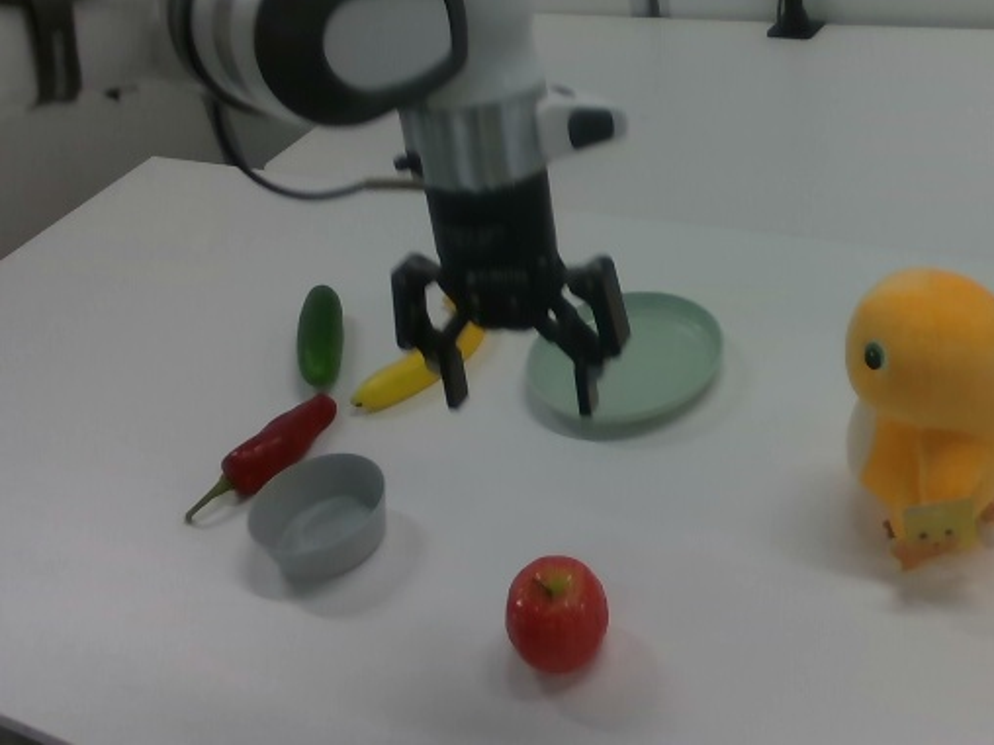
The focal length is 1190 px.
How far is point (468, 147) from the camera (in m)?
0.664
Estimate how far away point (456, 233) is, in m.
0.698
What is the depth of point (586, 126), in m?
0.704
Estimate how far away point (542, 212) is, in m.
0.711
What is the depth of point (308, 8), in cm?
56.8
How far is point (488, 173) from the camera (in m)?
0.671
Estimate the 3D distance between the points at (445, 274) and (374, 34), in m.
0.198
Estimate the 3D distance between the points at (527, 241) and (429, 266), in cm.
8.5
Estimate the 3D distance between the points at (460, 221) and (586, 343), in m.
0.115
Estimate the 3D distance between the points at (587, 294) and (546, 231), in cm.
4.5
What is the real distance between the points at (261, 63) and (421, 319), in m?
0.252
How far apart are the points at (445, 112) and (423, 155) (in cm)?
3.3
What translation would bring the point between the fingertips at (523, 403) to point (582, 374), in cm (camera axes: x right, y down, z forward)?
4.0, -2.2, -3.6
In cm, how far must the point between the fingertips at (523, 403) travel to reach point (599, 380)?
6.0
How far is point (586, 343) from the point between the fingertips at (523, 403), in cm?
7.1
